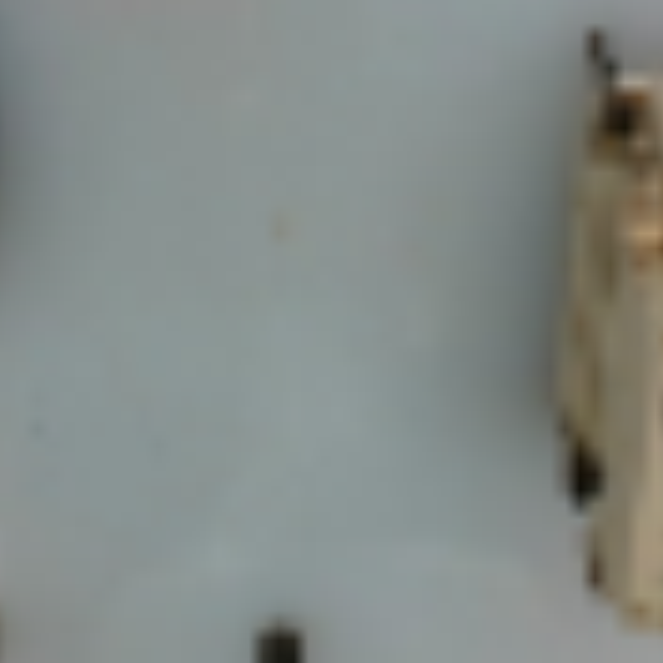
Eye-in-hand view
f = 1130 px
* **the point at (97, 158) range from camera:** 26 cm
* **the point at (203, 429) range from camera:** 30 cm
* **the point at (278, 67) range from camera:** 25 cm
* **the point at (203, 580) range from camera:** 32 cm
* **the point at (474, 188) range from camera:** 26 cm
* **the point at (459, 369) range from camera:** 29 cm
